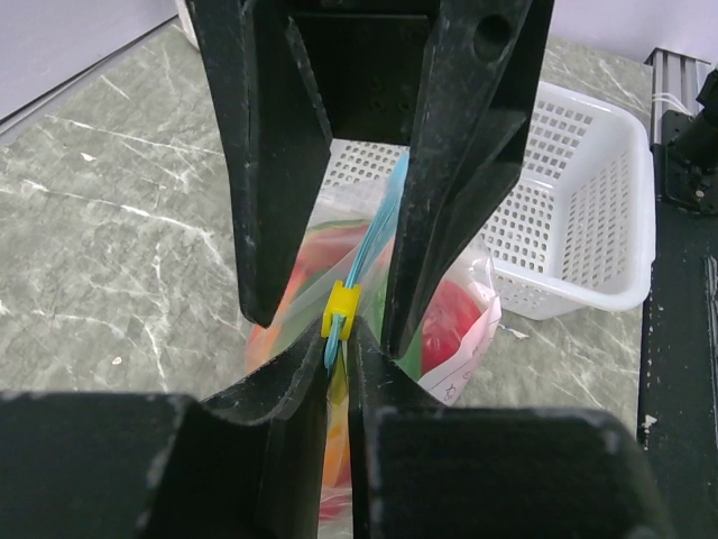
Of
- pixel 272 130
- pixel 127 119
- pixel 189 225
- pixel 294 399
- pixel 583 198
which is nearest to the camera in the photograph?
pixel 294 399

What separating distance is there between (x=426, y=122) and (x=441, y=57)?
0.01 metres

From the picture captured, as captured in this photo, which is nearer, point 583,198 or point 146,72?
point 583,198

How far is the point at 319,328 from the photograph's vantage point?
132 millimetres

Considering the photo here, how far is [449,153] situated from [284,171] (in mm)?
52

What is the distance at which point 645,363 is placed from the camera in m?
0.42

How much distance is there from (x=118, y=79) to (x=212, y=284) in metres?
0.35

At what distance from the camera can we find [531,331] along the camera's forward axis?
0.42 meters

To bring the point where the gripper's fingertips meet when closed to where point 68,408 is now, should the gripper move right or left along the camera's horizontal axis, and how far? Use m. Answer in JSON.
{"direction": "left", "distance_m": 0.016}

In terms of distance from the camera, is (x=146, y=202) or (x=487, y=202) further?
(x=146, y=202)

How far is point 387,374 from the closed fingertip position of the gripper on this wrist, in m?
0.06

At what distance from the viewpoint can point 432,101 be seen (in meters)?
0.10

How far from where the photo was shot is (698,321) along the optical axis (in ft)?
1.46

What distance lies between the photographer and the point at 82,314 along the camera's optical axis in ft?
1.26

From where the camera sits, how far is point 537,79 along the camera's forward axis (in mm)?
116

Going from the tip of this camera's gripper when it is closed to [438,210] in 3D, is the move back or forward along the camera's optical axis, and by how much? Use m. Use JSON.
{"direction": "back", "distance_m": 0.047}

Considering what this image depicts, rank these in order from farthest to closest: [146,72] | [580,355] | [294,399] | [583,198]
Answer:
[146,72] > [583,198] > [580,355] > [294,399]

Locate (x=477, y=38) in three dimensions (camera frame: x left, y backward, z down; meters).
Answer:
(-0.025, -0.090, -0.048)

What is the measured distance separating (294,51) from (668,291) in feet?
1.63

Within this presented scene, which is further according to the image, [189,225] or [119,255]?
[189,225]

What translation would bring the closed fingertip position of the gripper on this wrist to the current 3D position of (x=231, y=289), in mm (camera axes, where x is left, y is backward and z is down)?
(113, -264, -2)

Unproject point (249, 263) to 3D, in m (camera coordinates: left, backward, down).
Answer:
(0.030, -0.121, -0.002)

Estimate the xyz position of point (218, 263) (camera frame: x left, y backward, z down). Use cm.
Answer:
(13.5, -42.6, -0.9)

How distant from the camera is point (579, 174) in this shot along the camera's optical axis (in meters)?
0.50

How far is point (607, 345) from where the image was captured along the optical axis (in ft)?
1.39

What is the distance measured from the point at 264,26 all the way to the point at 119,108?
0.52m

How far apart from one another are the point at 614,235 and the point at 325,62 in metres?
0.36
